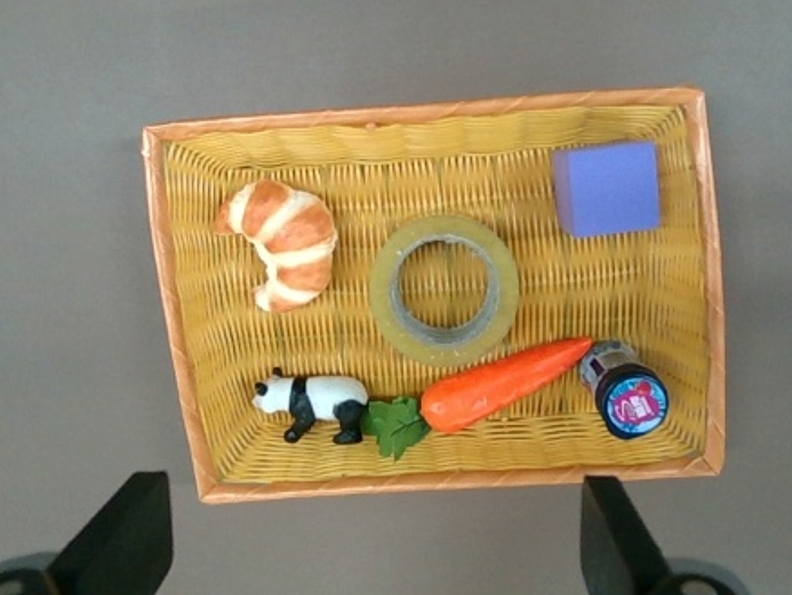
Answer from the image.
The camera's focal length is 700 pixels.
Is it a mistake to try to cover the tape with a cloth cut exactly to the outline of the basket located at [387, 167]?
no

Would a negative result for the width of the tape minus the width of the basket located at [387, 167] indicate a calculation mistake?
no

